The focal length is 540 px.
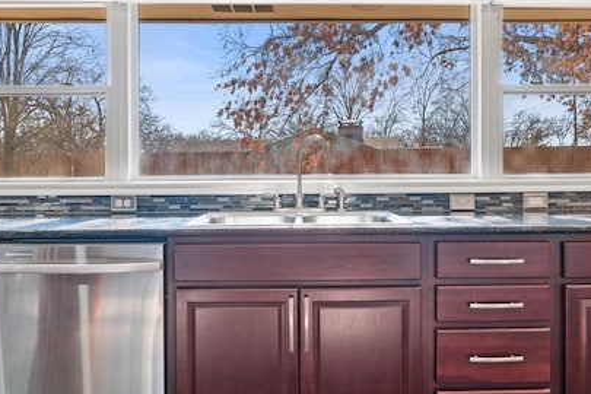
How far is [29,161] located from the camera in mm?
2646

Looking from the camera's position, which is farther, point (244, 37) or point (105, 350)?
point (244, 37)

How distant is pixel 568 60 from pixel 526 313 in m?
1.35

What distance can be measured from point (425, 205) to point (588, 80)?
103 cm

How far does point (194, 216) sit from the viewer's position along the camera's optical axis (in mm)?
2514

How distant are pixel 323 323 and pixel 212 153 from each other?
108 centimetres

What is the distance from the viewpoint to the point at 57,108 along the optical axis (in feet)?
8.66

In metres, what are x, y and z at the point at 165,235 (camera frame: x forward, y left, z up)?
(2.01, 0.48, -0.14)

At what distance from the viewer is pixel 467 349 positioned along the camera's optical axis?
79.2 inches

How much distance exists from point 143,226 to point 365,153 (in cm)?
115

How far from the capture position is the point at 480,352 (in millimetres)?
2015

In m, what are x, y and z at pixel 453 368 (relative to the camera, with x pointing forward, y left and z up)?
(2.01, -0.58, -0.63)

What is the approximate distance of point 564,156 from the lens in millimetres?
2654

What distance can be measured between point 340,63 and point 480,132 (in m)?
0.76

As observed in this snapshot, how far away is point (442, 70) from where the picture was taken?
2.65 metres

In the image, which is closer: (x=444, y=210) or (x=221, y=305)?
(x=221, y=305)

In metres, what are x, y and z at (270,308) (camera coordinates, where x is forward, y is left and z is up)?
(2.00, 0.09, -0.41)

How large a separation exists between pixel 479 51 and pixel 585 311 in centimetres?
128

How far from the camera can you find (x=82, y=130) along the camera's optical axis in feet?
8.67

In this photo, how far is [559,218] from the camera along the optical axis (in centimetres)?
233

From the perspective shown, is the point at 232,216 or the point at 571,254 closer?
the point at 571,254
